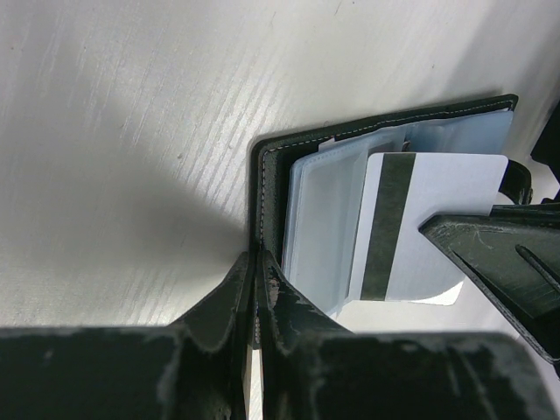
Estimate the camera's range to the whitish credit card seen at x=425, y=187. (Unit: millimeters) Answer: In camera coordinates, the whitish credit card seen at x=425, y=187 has a depth of 163 millimeters.
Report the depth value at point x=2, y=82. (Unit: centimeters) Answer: Point x=2, y=82 has a depth from the camera of 7.7 centimeters.
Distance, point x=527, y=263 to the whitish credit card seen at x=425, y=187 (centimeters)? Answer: Point x=527, y=263 and the whitish credit card seen at x=425, y=187 sit about 5.4 centimeters from each other.
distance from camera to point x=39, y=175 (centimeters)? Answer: From the viewpoint of this photo, point x=39, y=175 is 8.9 centimeters away.
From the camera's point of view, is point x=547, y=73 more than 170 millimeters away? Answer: Yep.
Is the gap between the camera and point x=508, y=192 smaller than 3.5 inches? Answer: Nope.
